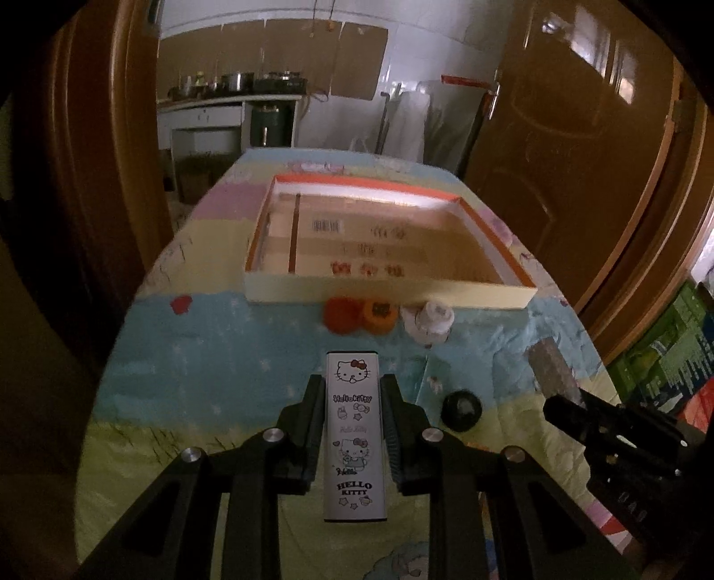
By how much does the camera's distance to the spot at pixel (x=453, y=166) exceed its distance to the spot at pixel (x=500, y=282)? The depth of the spot at pixel (x=453, y=166) minus the depth of the spot at pixel (x=500, y=282) comes out to 97.1 cm.
